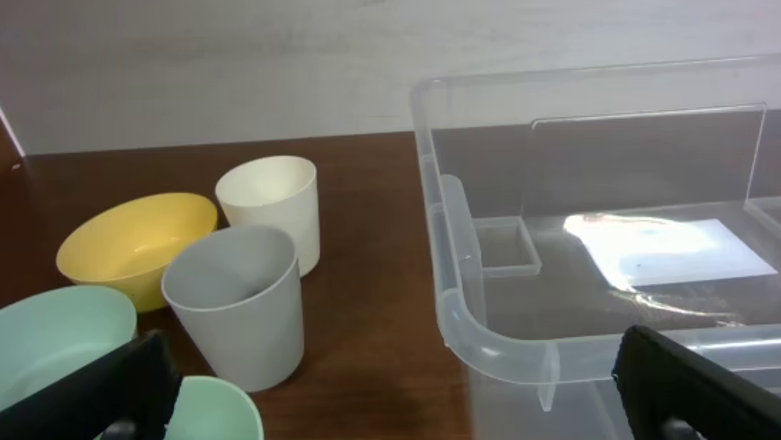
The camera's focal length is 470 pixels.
Which way, right or left, should you tell someone standing behind the camera and facing the same way to turn so the yellow bowl near 119,250 is straight ahead?
(A) left
(B) right
-> A
If a tool sits on the left side of the cup in the camera's view and pushes it sideways, will the cup move away from the gripper?
(A) no
(B) yes
-> A
Going by the picture, should the cup be shifted left or right to make it more off-centre?
(A) right
(B) left
-> B
